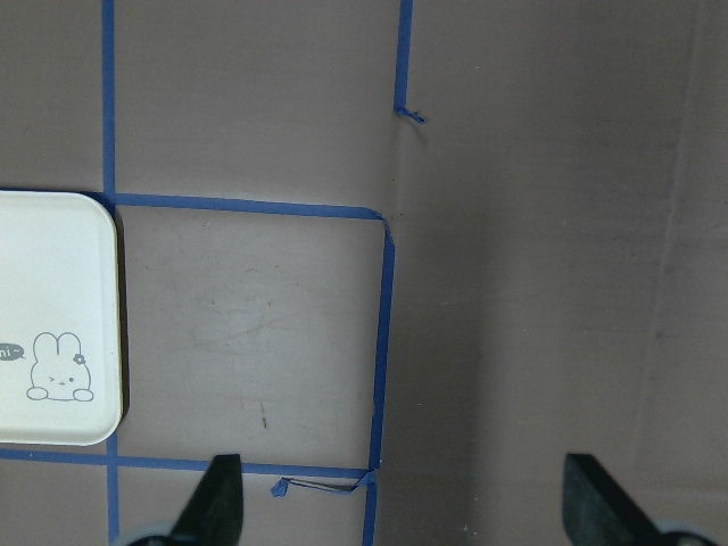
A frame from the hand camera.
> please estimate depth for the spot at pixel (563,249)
456 mm
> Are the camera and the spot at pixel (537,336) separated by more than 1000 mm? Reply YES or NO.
NO
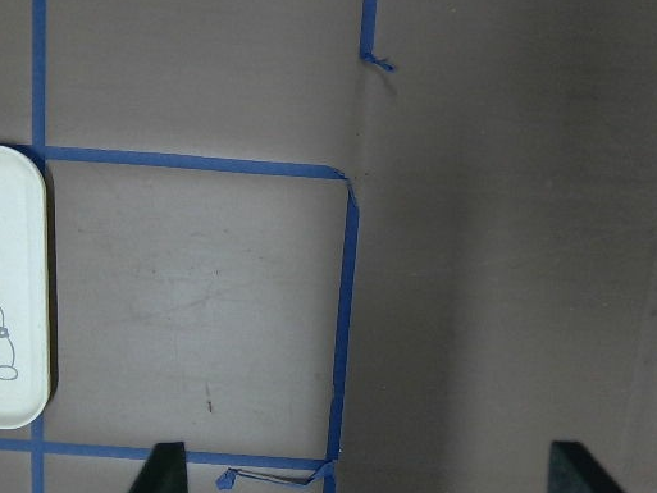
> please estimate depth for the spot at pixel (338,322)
470 mm
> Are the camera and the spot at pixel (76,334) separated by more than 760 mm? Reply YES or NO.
NO
